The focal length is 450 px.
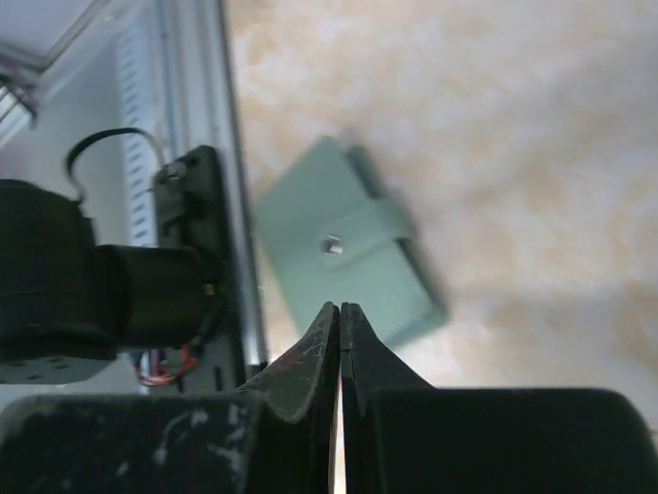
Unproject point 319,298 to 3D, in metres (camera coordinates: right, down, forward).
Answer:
(-0.004, 0.026, 0.223)

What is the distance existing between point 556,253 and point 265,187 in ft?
0.56

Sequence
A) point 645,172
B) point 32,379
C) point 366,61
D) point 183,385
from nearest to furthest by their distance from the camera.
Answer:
point 645,172 → point 32,379 → point 366,61 → point 183,385

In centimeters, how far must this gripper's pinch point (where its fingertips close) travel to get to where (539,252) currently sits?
8.6

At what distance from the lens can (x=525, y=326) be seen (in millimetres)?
175

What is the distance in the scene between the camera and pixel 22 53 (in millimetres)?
479

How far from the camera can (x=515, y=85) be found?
184 millimetres

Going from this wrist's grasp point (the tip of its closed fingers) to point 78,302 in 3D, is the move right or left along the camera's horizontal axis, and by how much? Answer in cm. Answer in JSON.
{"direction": "left", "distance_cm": 11.3}

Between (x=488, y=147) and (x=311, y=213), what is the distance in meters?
0.09

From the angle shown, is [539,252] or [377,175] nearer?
[539,252]

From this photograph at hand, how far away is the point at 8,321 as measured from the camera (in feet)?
0.59

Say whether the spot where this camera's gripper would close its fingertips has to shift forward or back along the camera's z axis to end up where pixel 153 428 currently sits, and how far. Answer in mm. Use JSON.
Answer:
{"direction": "back", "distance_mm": 116}

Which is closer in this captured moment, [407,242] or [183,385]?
[407,242]

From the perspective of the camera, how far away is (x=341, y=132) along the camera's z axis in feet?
0.79

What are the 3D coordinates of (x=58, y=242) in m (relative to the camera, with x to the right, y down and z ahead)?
(-0.119, -0.002, 0.202)

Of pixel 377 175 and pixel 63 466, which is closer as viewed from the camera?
pixel 63 466

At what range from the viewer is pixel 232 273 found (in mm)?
283

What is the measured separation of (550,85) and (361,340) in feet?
0.46

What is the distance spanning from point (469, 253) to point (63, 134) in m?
0.43

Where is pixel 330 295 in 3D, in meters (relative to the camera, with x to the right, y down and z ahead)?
(0.001, 0.024, 0.218)

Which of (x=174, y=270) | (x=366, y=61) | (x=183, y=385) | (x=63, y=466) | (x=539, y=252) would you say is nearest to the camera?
(x=63, y=466)

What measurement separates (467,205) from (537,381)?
78 mm

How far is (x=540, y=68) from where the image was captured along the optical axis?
17.8 cm

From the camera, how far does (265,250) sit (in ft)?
0.83

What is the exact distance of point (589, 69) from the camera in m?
0.17

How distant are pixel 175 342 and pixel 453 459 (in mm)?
253

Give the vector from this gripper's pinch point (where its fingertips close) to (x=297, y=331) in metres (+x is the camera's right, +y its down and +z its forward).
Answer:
(-0.021, 0.023, 0.087)
